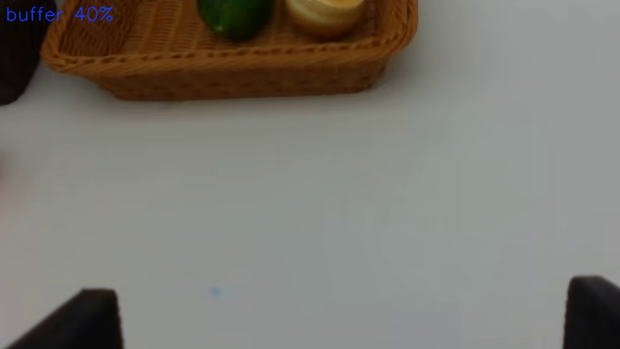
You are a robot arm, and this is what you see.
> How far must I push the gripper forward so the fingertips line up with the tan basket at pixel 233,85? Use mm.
About 415 mm.
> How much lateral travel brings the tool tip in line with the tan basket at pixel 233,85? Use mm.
73 mm left.
